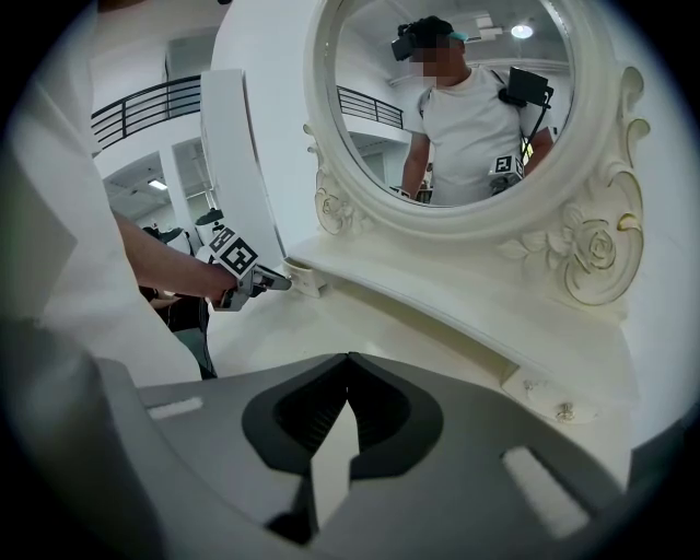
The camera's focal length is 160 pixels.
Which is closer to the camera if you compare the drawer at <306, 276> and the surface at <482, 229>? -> The surface at <482, 229>
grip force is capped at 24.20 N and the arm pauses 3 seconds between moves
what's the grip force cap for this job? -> the grip force is capped at 24.20 N.
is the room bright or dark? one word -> bright
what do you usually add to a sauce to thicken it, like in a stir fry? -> a cornstarch slurry
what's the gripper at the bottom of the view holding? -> nothing, it's empty
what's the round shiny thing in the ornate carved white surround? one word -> mirror
